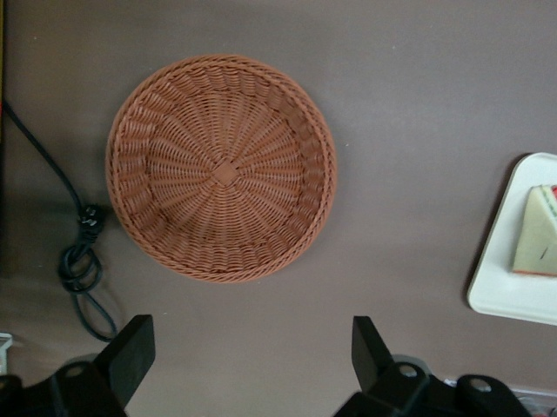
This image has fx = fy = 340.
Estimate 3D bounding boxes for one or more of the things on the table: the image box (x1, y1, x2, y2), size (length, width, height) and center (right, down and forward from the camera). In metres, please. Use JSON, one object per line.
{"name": "brown wicker basket", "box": [106, 55, 336, 282], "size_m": [0.282, 0.279, 0.060], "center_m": [-0.072, -0.046, 0.458]}

